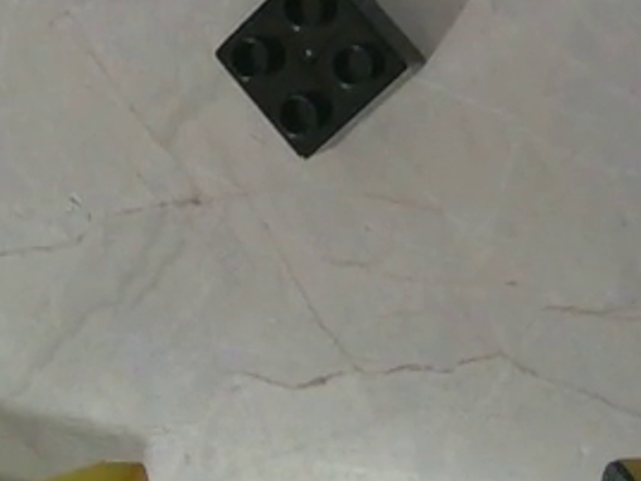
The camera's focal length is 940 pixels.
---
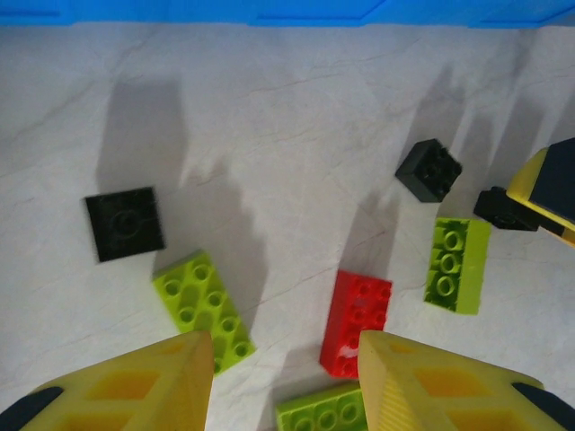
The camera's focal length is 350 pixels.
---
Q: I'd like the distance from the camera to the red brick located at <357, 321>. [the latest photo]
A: 21.4 cm
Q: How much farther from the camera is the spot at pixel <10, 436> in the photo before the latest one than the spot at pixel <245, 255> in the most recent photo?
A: 6.0 cm
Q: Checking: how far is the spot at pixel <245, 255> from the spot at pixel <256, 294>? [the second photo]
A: 2.5 cm
